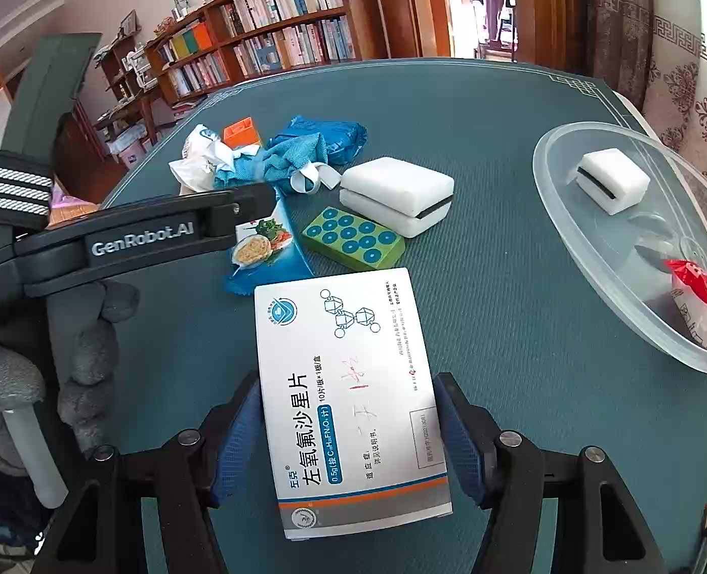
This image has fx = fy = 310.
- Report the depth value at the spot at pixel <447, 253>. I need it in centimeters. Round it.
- approximately 18 cm
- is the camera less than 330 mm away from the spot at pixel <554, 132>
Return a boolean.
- true
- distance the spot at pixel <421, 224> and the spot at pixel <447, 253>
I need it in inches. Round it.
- approximately 1 in
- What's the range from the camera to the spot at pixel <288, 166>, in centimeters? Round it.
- approximately 21 cm
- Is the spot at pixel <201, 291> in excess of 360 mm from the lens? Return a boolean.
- false
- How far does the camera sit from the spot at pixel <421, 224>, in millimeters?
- approximately 175 mm
